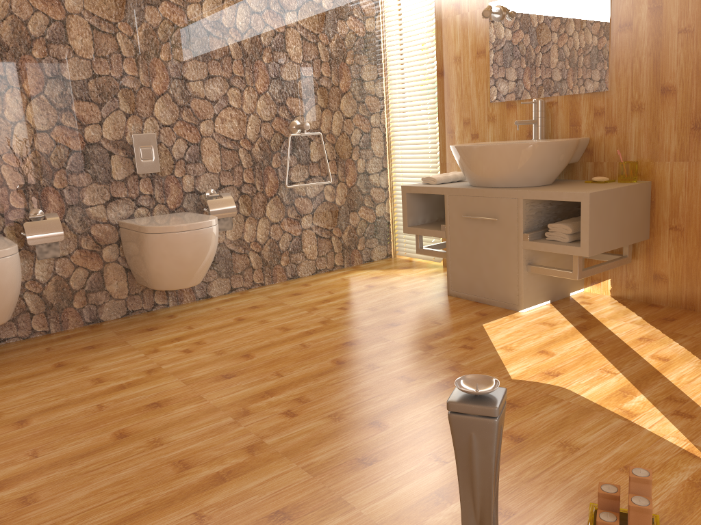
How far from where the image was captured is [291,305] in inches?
126

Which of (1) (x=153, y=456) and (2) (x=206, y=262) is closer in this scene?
(1) (x=153, y=456)

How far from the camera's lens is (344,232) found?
3.95 metres

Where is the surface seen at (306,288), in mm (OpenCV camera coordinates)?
(-259, 150, 3555)

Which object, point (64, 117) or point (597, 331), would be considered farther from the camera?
point (64, 117)

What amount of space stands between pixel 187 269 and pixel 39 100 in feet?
3.36

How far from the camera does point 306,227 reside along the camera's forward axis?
12.4 ft

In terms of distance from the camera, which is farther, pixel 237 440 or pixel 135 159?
pixel 135 159

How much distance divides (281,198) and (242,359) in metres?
1.41

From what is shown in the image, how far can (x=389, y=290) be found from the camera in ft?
11.1

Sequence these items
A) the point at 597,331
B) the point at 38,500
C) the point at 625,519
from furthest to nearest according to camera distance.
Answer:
the point at 597,331, the point at 38,500, the point at 625,519

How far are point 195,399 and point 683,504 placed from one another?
4.86ft

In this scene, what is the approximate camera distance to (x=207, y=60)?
10.7 feet

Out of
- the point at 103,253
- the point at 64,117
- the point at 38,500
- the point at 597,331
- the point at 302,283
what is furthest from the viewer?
the point at 302,283

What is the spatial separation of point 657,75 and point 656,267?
2.81ft

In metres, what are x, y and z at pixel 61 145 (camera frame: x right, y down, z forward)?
(-1.37, -0.55, 2.87)

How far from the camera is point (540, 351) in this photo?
91.8 inches

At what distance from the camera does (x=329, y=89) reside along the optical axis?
3743 millimetres

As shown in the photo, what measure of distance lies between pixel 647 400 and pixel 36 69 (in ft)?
9.30

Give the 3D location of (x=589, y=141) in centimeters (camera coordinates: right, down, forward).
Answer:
(116, -59, 295)

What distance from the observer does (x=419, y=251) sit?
336 cm

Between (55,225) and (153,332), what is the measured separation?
2.16ft

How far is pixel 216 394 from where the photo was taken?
6.98 ft
